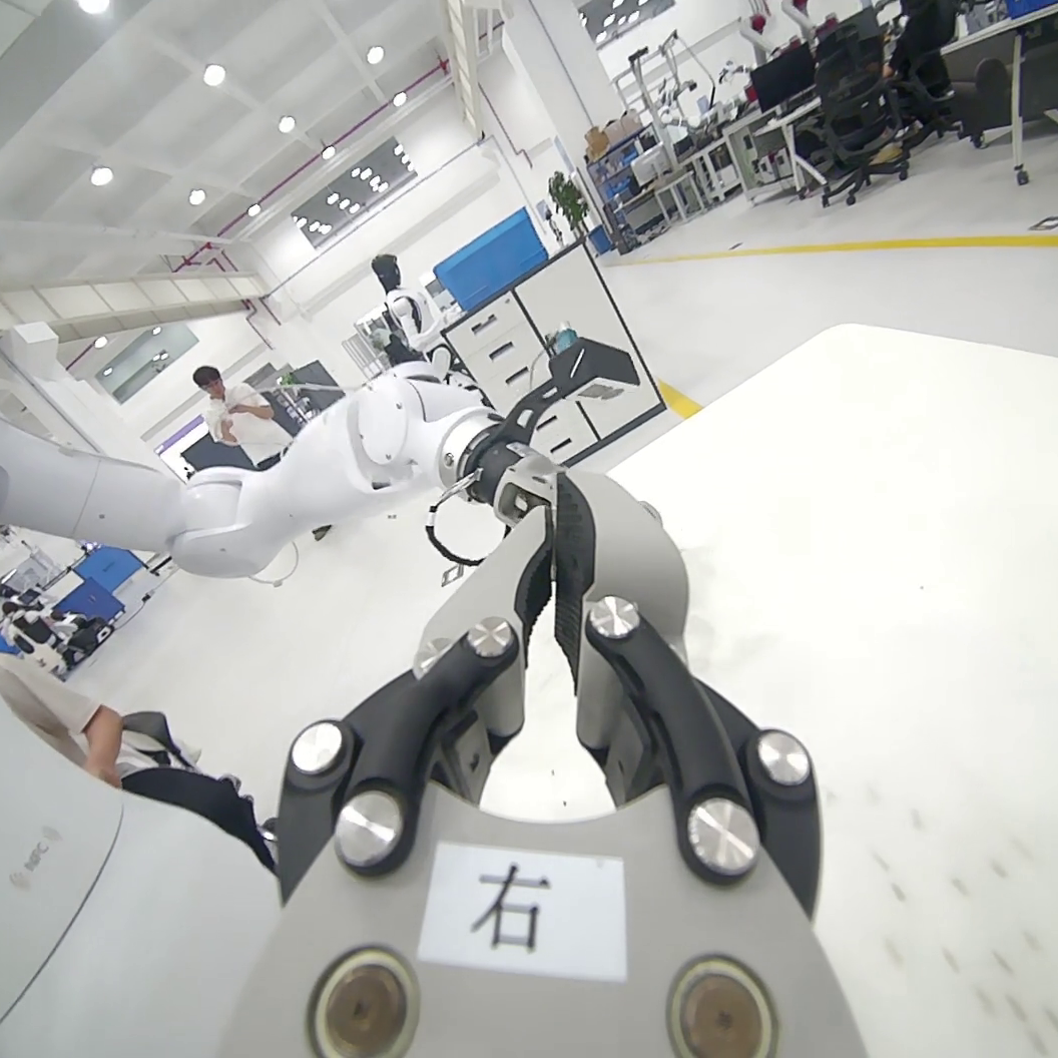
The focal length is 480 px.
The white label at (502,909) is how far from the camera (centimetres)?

It's roughly 5 cm from the lens.

